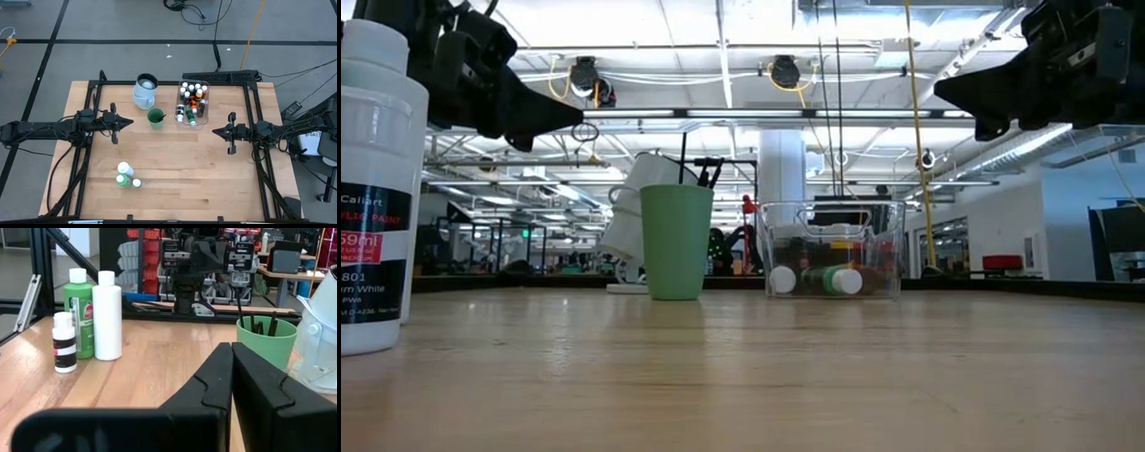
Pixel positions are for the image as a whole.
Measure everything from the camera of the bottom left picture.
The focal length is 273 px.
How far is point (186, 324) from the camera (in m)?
0.721
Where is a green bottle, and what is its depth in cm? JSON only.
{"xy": [78, 325], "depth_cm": 47.3}
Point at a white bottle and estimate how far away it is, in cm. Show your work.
Location: (108, 315)
Edges: (106, 270), (108, 360)
Size in the image = √((108 - 106)² + (360 - 270)²) = 90 px
Real size ≈ 16.4 cm
Distance from the camera = focal length × real size / size in the image = 273 × 16.4 / 90 = 49.7 cm
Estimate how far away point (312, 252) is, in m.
3.678
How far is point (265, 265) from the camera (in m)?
2.361
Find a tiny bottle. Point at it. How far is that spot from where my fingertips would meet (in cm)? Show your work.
Where the fingertips would meet: pixel (229, 352), depth ≈ 10.9 cm
Tiny bottle: pixel (64, 343), depth ≈ 43.4 cm
Forward = object depth - fingertip depth = 43.4 - 10.9 = 32.5 cm
Right of the fingertips ≈ -23.2 cm
Down from the fingertips ≈ 4.0 cm
Total distance = √(forward² + right² + down²) = √(32.5² + (-23.2)² + 4.0²) = 40.1 cm
